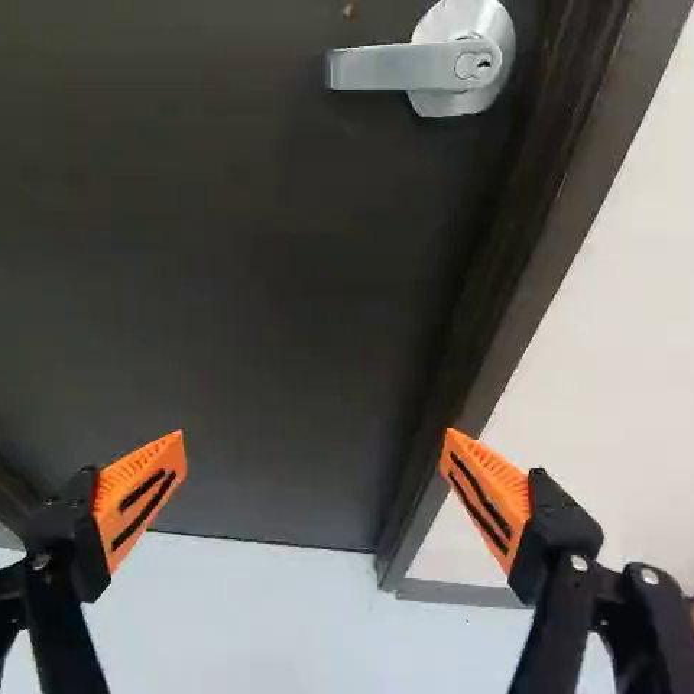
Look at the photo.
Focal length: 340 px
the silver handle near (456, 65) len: 119 mm
